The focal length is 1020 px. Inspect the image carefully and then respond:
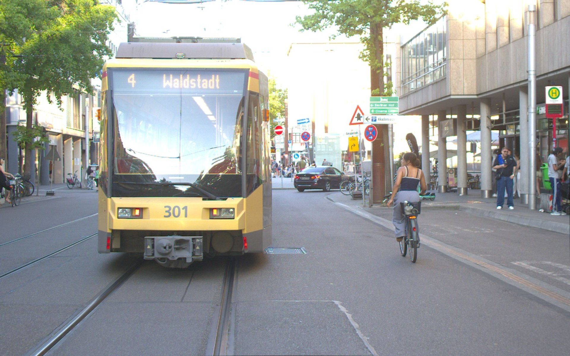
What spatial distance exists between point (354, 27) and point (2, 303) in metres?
23.0

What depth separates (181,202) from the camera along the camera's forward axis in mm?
13085

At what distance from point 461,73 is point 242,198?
85.8 feet

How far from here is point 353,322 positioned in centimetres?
1001

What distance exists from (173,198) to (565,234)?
37.6 feet

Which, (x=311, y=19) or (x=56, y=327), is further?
(x=311, y=19)

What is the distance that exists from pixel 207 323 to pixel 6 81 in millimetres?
28099

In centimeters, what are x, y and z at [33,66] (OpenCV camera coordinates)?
(-1121, -482, 4575)

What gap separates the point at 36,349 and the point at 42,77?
38.2m

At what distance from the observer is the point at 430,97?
146 feet

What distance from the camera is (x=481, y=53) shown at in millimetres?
38157

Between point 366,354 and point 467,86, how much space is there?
3094 cm

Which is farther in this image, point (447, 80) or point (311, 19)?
point (447, 80)

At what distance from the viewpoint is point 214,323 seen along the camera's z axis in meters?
9.84

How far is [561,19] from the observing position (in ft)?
96.8

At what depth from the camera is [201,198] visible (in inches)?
519

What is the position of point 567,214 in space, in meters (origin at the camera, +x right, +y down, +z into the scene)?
(7.32, 1.03, 26.20)

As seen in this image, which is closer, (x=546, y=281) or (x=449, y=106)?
(x=546, y=281)

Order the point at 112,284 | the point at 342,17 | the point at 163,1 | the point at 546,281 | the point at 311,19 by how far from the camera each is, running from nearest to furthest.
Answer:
1. the point at 112,284
2. the point at 546,281
3. the point at 342,17
4. the point at 311,19
5. the point at 163,1

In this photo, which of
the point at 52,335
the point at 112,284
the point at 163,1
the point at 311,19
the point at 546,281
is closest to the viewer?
the point at 52,335

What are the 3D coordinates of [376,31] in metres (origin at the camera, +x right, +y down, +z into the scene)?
(3.33, -5.08, 36.30)

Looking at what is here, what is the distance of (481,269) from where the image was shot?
608 inches

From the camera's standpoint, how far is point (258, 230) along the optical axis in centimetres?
1355
